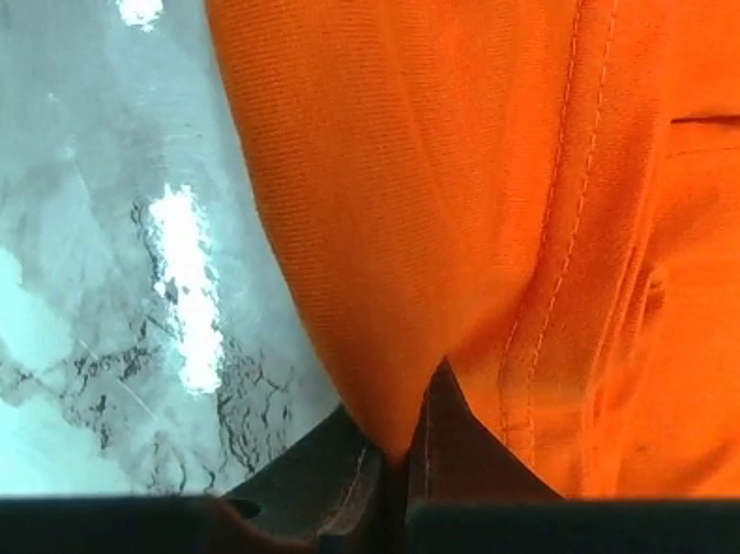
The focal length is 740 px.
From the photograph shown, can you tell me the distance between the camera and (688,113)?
0.139 m

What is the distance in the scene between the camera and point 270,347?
0.161 meters

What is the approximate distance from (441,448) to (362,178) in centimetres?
3.6

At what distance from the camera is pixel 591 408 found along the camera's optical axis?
0.146 m

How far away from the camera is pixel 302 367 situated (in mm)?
162

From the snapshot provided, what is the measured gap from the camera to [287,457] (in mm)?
95

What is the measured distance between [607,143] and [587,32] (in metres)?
0.020

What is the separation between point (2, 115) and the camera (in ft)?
0.479

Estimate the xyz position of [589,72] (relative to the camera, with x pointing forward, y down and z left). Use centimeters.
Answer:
(13.2, -3.8, -4.0)

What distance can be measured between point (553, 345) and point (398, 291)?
0.053m

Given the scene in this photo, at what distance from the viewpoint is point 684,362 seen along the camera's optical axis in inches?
6.07

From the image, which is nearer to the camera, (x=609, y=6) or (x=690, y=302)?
(x=609, y=6)

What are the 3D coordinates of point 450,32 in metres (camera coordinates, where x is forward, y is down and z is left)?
(0.124, -0.042, -0.014)

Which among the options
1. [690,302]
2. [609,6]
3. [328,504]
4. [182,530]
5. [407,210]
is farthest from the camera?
[690,302]

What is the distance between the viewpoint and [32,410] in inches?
6.42

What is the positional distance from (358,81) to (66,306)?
9.2 centimetres

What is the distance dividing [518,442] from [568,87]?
0.232ft

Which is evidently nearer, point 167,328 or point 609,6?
point 609,6

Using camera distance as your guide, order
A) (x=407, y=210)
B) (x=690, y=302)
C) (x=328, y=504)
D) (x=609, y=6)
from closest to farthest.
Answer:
(x=328, y=504)
(x=407, y=210)
(x=609, y=6)
(x=690, y=302)

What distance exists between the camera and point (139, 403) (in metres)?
0.163

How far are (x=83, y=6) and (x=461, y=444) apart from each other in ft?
0.352

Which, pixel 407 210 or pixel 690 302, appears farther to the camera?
pixel 690 302

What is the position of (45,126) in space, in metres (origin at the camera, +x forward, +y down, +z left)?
(0.147, -0.029, 0.062)
